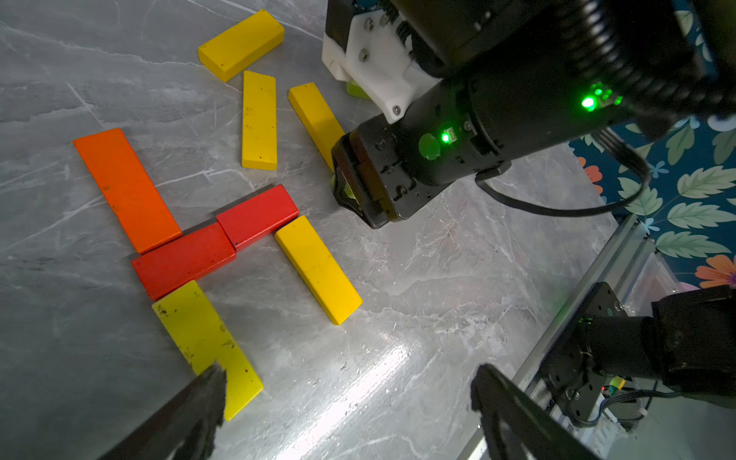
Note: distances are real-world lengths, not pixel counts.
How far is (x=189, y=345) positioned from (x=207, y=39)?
26.9 cm

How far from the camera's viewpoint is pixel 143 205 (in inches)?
7.29

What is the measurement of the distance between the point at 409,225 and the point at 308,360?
0.16 m

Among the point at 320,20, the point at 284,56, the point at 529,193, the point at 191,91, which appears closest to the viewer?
the point at 191,91

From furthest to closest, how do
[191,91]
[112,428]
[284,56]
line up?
[284,56] → [191,91] → [112,428]

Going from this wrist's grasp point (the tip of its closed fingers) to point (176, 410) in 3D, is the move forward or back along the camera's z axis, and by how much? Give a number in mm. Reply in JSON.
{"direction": "back", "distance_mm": 25}

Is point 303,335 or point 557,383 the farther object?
point 557,383

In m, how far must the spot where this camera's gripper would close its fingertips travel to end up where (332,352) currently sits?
0.14

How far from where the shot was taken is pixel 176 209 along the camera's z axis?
0.20 meters

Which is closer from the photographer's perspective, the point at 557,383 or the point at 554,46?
the point at 554,46

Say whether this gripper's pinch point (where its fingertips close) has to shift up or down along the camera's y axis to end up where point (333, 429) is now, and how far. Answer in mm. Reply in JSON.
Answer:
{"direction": "down", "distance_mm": 97}

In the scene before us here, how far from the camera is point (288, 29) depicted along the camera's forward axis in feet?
0.99

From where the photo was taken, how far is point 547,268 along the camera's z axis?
0.36 meters

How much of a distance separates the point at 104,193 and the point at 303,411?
207mm

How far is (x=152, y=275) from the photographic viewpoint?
0.18 m

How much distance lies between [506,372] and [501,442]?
253mm

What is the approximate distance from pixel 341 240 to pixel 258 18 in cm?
23.6

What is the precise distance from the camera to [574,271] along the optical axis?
383 mm

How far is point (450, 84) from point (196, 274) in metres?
0.20

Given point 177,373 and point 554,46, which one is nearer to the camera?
point 554,46

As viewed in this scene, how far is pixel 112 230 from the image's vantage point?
18.5cm

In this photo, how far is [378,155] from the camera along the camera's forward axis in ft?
0.57

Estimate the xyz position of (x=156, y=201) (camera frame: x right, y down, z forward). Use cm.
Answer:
(-14.6, -2.1, 18.9)

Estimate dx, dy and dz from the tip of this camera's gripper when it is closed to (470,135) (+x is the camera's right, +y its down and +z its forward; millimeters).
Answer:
(57, -96, 34)

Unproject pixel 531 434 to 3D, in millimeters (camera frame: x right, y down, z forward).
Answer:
(46, 50, 68)

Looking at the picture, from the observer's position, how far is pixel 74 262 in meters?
0.17

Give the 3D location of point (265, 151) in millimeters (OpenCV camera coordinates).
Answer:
(-82, -68, 234)
